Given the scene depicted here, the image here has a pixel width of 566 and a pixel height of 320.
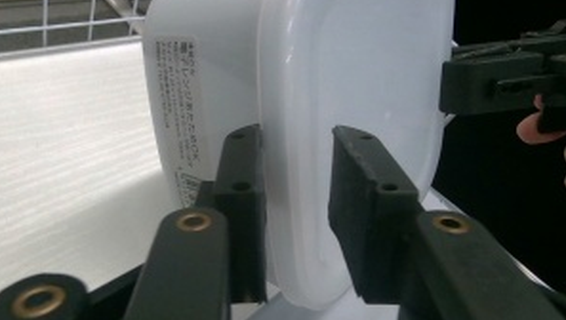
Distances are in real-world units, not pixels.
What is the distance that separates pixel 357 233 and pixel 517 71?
0.139 metres

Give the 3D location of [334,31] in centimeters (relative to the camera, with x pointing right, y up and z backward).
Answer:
(1.7, 4.3, -14.1)

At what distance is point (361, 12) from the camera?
0.492 ft

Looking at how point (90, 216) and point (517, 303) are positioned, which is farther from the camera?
point (90, 216)

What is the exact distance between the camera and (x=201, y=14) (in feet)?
0.474

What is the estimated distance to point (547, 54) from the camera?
0.203m

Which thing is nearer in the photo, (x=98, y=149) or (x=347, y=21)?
(x=347, y=21)

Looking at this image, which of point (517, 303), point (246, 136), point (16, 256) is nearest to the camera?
point (517, 303)

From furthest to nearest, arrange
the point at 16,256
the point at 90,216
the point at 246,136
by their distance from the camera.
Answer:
the point at 90,216, the point at 16,256, the point at 246,136

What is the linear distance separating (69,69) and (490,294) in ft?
0.711

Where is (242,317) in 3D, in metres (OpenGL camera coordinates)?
(-0.035, -0.138, -0.357)

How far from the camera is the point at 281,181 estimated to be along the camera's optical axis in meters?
0.125

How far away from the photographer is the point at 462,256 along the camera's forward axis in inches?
2.62

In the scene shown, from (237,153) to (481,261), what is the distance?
0.184 feet

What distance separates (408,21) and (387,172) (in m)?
0.108

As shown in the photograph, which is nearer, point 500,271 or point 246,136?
point 500,271

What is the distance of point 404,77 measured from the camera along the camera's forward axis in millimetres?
185

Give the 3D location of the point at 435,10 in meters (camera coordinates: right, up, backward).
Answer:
(0.066, 0.065, -0.183)

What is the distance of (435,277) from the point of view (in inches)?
2.54

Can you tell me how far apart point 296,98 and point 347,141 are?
23 mm

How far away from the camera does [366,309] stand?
17.01 inches

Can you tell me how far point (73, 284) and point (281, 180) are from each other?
0.073 m

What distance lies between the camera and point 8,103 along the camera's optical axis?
0.598ft
